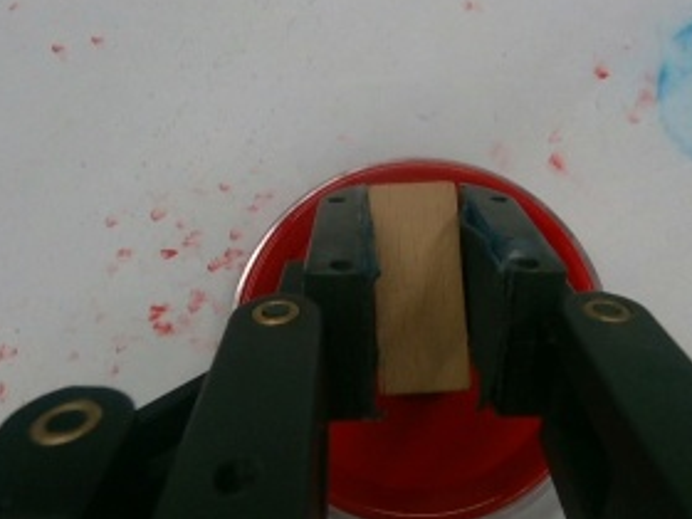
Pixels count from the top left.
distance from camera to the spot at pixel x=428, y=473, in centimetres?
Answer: Estimated at 10.2 centimetres.
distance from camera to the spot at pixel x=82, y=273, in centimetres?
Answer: Estimated at 14.1 centimetres.
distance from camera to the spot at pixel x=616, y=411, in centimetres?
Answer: Estimated at 5.8 centimetres.
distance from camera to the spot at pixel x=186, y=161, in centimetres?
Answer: Estimated at 14.7 centimetres.
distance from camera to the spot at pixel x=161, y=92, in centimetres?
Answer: Estimated at 15.5 centimetres.
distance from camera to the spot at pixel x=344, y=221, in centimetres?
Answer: Estimated at 9.8 centimetres.
